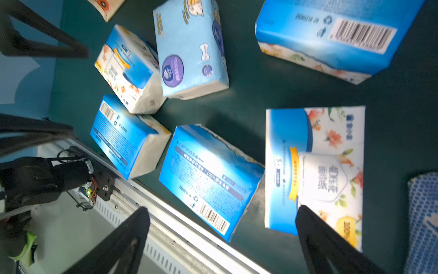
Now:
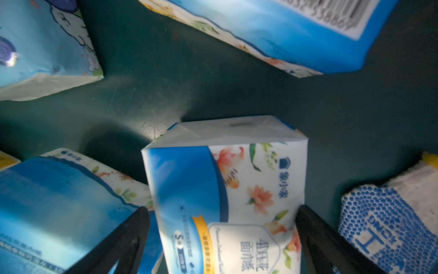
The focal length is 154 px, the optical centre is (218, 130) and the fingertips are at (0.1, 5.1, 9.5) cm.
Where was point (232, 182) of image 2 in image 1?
[316, 127]
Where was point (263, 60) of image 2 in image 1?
[330, 74]
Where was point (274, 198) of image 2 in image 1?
[343, 139]
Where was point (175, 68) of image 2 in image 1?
[270, 83]
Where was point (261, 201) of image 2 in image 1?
[334, 139]
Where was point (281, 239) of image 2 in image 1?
[348, 170]
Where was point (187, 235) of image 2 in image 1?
[284, 159]
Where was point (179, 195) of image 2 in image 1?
[283, 133]
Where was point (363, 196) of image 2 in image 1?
[430, 182]
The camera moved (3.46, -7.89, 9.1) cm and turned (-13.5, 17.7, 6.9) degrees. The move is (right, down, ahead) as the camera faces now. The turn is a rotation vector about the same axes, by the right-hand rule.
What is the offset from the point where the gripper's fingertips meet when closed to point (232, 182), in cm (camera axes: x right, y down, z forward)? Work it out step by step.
Match in image 1: (316, 127)
Lens distortion: small
With the camera's turn undone = (316, 127) rotated by (13.5, -17.7, -6.9) degrees = (258, 84)
Disparity in y = 84 − 182 = -98 px
Pixels from centre = 84 − 130 = -46 px
Depth = (focal length × move down − pixels from centre × move ahead) ÷ disparity = (154 × (-7.89) − (-46) × 9.1) ÷ (-98) = (-1215.06 − (-418.6)) ÷ (-98) = -796.46 ÷ (-98) = 8.1 cm
Right of the camera ≈ 0.8 cm
Down from the camera ≈ 2.6 cm
From the fingertips = (right, down, depth) − fingertips = (0.8, 2.6, 8.1) − (0.1, 5.1, 9.5) = (0.7, -2.5, -1.4) cm
Is that point where the fingertips would close? no
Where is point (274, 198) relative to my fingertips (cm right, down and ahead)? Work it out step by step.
Match in image 1: (343, 139)
Lens distortion: small
With the camera's turn undone = (343, 139) rotated by (13.5, -17.7, -6.9) degrees = (278, 93)
Disparity in y = 93 − 198 = -105 px
Pixels from centre = 93 − 130 = -37 px
Depth = (focal length × move down − pixels from centre × move ahead) ÷ disparity = (154 × (-7.89) − (-37) × 9.1) ÷ (-105) = (-1215.06 − (-336.7)) ÷ (-105) = -878.36 ÷ (-105) = 8.4 cm
Right of the camera ≈ 3.1 cm
Down from the camera ≈ 3.4 cm
From the fingertips = (right, down, depth) − fingertips = (3.1, 3.4, 8.4) − (0.1, 5.1, 9.5) = (3.0, -1.7, -1.1) cm
Is that point where the fingertips would close? no
